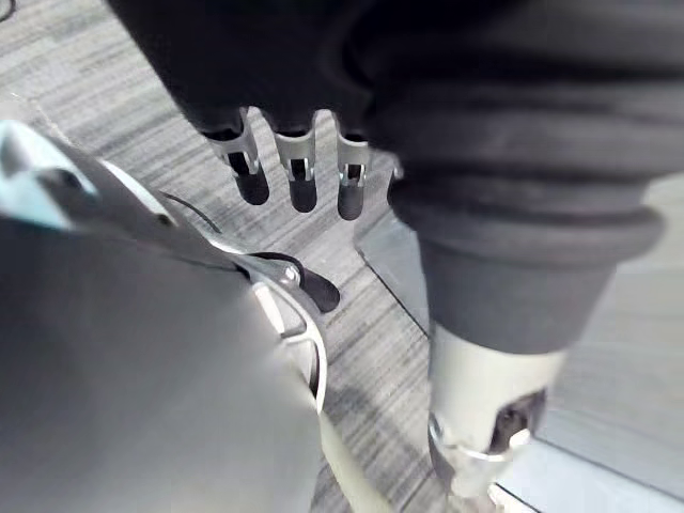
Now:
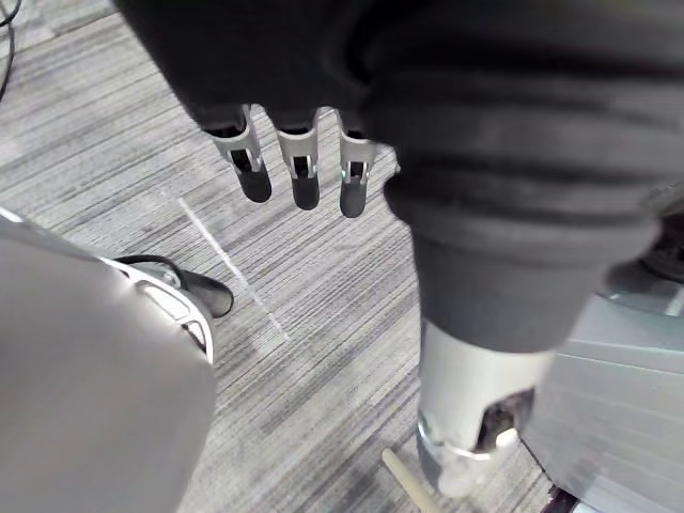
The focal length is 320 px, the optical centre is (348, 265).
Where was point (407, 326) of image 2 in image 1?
[321, 246]
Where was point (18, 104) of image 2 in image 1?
out of view
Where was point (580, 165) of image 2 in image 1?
on the gripper
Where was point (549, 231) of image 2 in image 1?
on the gripper
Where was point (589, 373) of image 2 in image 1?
hidden
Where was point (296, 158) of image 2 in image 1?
on the gripper
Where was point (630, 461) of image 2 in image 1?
hidden
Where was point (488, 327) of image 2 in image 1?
on the gripper
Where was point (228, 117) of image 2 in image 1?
on the gripper
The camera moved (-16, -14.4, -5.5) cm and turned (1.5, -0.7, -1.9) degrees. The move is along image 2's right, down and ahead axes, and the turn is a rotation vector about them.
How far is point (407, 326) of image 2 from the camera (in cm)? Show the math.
In image 1: (321, 246)
Lens distortion: small
Without the rotation = (321, 246) rotated by (-1.5, 0.7, 1.9) degrees = (325, 254)
Shift in x = 325 - 407 = -82 px
Pixels from centre = 325 - 348 = -23 px
Depth = (focal length * move right - pixels from centre * move ahead) / shift = (320 * (-16) - (-23) * (-5.5)) / (-82) = (-5120 - 126.5) / (-82) = -5246.5 / (-82) = 64.0 cm
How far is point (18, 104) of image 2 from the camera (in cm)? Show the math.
In image 1: out of view, so can't triangulate
Depth: about 47.4 cm
